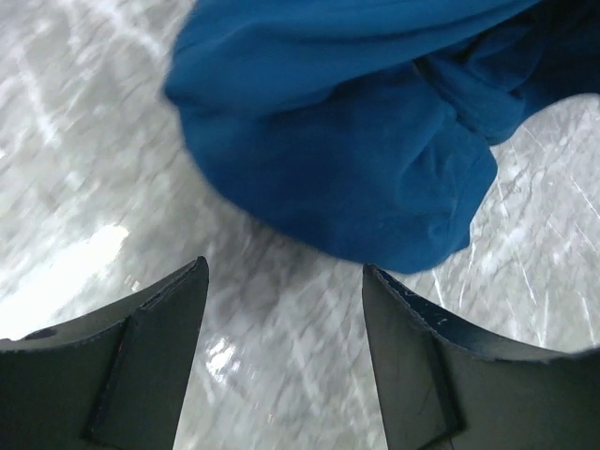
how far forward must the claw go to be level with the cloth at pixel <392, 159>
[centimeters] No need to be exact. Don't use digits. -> four centimetres
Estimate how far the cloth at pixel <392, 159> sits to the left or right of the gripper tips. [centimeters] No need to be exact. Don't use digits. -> right: four centimetres
